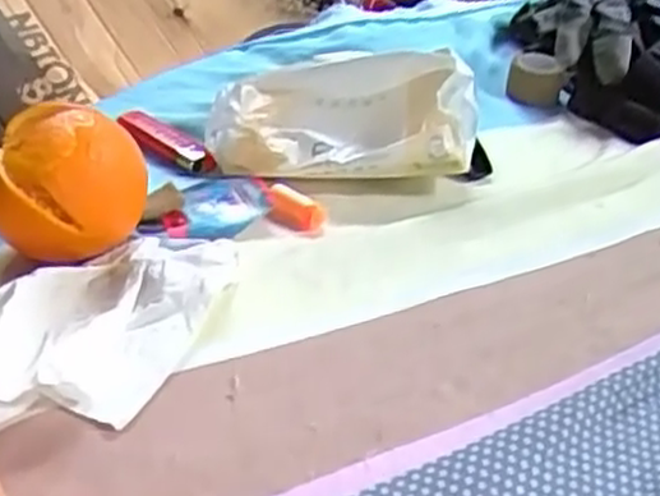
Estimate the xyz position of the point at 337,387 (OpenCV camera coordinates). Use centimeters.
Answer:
(0.3, 5.7, 37.0)

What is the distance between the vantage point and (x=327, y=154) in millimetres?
512

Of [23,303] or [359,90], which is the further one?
[359,90]

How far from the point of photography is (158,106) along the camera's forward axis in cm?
60.9

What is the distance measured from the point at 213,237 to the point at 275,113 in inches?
4.46

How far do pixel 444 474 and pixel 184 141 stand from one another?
0.304 m

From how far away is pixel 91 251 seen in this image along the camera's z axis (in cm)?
43.2

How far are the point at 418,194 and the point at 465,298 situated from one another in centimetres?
10.9

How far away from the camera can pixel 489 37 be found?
0.744 m

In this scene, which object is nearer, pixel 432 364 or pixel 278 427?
pixel 278 427

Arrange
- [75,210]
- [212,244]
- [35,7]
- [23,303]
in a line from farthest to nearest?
[35,7] → [212,244] → [75,210] → [23,303]

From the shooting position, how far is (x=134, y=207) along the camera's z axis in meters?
0.436

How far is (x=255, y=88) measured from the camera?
0.555 meters

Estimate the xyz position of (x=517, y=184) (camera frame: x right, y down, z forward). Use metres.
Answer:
(0.108, -0.036, 0.529)

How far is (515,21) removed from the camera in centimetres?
75.5

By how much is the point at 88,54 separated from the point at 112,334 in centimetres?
186.9

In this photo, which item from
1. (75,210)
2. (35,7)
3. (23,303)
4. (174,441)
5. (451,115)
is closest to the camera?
(174,441)

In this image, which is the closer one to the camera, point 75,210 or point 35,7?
point 75,210

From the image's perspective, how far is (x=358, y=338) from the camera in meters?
0.402

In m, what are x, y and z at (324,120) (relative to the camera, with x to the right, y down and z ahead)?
(-0.003, -0.077, 0.553)

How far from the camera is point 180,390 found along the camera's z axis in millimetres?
361

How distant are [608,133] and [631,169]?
5.7 centimetres

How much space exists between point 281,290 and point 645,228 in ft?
0.691
